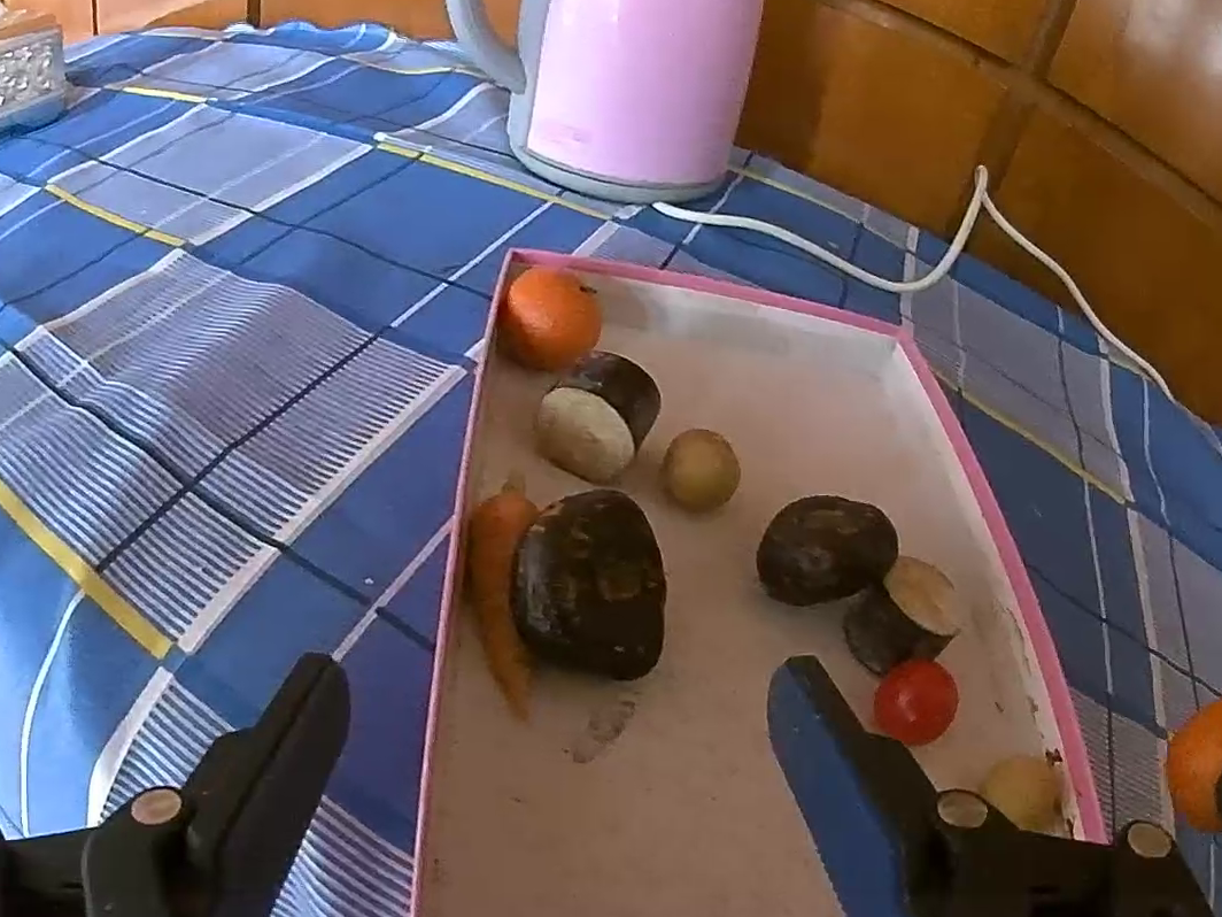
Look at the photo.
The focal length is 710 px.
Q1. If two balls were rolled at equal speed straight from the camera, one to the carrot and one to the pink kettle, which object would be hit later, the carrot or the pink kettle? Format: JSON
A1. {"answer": "the pink kettle"}

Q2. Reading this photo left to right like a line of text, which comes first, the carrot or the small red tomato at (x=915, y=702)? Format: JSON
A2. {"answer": "the carrot"}

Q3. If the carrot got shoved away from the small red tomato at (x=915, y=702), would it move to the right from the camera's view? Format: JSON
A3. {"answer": "no"}

